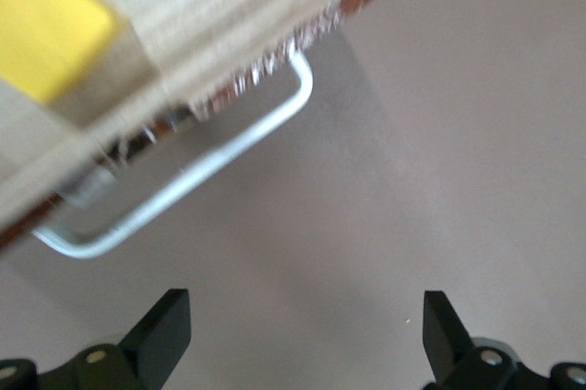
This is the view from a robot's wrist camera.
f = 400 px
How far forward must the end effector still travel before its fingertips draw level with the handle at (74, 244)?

4.0 cm in the pointing direction.

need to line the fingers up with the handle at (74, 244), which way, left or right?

My answer: left.

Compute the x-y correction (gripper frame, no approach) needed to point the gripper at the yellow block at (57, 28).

Move the gripper 10.2 cm to the left and 11.7 cm up.

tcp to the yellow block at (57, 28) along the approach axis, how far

The yellow block at (57, 28): 0.7 cm.

